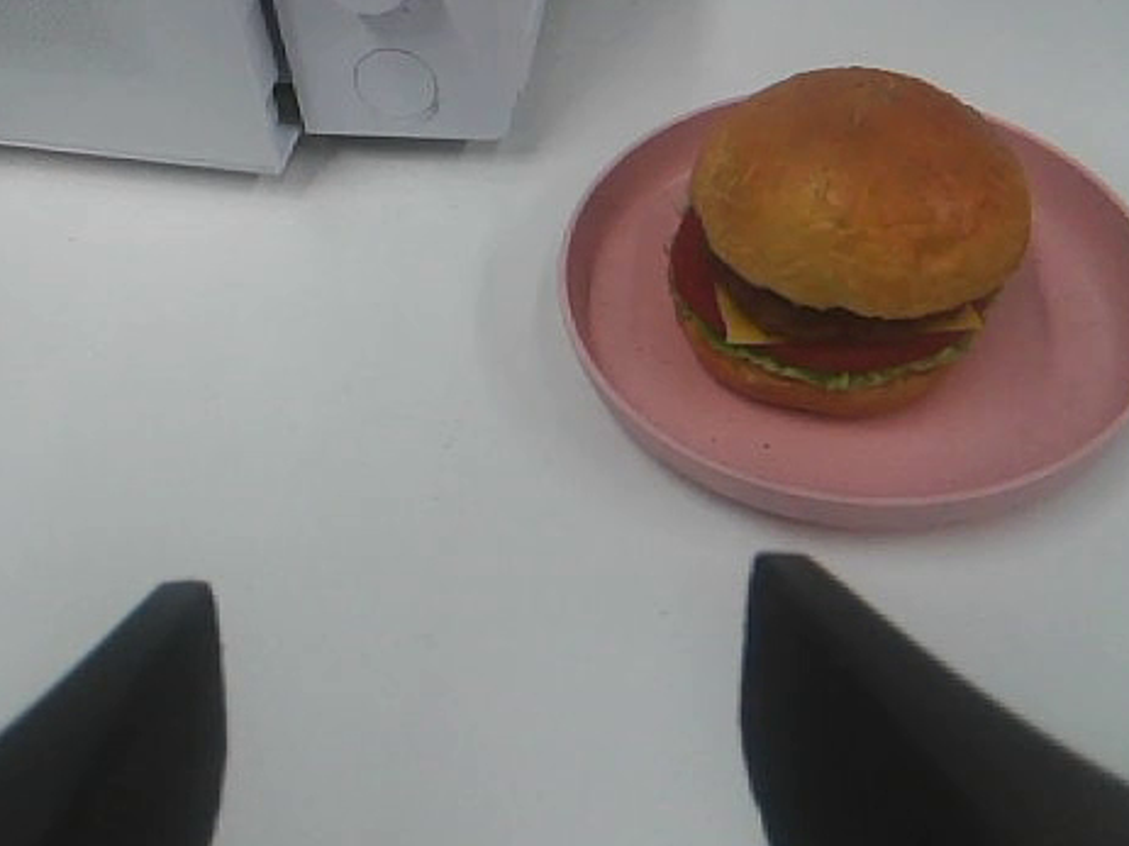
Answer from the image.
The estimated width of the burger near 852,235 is 9.9 centimetres.
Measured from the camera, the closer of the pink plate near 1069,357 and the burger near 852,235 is the burger.
